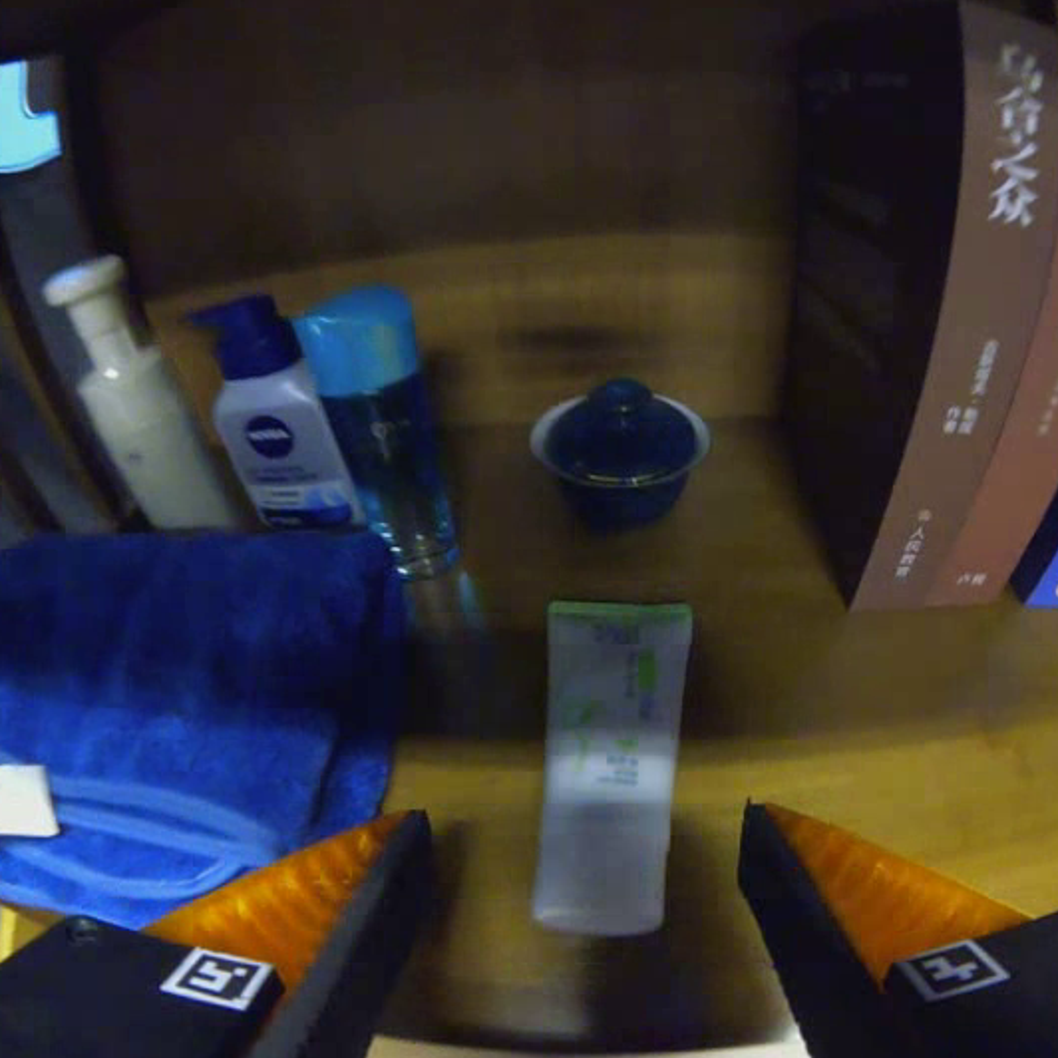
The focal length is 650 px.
If air were blown at the cream pump bottle seen at (138, 404) from the outside inward toward the photo's middle, which way would the cream pump bottle seen at (138, 404) be pushed, right or left? right
To push the cream pump bottle seen at (138, 404) out of the shot without it ever being centred, should the camera turn left or right? right
If a caption for this image read 'the dark blue cap seen at (241, 333) is on the right, the white tube is on the left', would the caption contain an error? yes
If the dark blue cap seen at (241, 333) and the white tube were packed into a tray keeping their left-to-right order from the photo, which end would the white tube go in, left or right? right
